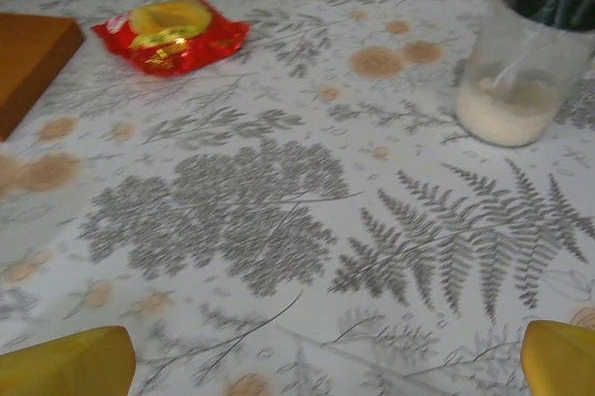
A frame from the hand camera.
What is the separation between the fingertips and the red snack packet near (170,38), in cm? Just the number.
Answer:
27.1
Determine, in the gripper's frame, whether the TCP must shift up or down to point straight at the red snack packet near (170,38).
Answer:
up
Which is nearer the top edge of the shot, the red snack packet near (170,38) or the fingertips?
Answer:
the red snack packet near (170,38)
